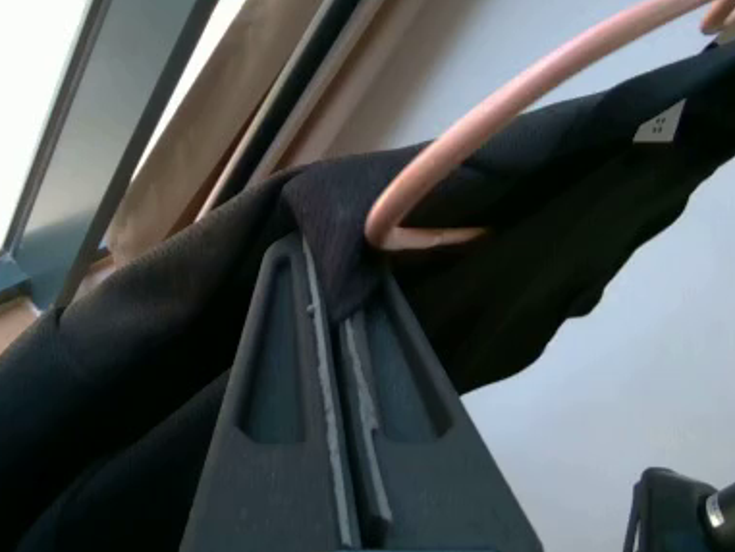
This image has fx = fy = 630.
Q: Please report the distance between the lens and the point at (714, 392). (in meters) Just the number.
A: 1.25
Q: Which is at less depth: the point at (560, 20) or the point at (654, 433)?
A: point at (560, 20)
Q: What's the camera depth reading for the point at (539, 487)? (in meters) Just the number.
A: 1.47
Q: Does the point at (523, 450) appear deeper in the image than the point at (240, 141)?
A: Yes
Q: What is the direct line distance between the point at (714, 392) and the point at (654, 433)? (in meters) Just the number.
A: 0.14
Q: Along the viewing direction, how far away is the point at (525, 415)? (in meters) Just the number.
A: 1.43
